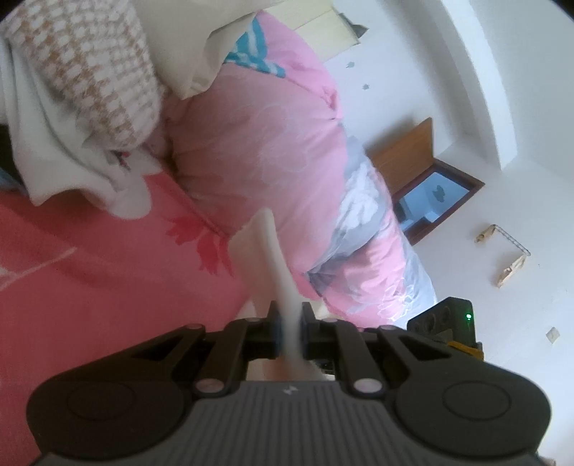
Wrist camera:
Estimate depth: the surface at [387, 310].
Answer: 59.1 cm
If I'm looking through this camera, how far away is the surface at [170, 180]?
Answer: 32.3 cm
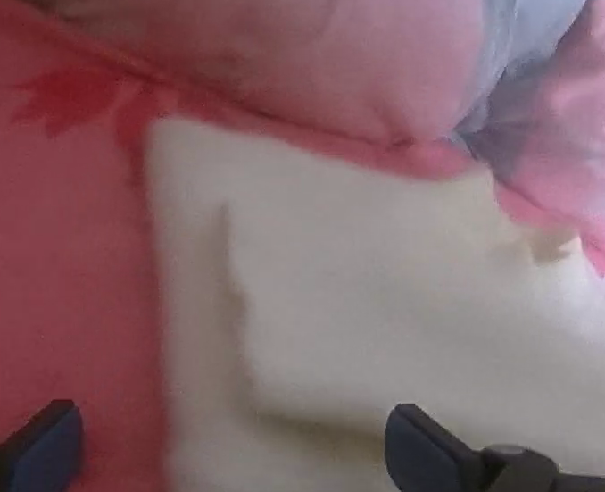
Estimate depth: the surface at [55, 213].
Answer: 20.9 cm
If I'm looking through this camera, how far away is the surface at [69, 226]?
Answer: 20.8 cm
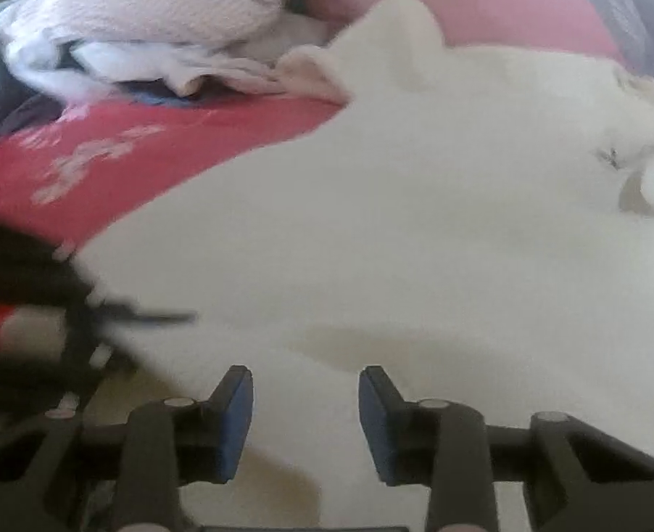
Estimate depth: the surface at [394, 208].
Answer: 31.3 cm
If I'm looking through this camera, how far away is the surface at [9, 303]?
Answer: 19.2 cm
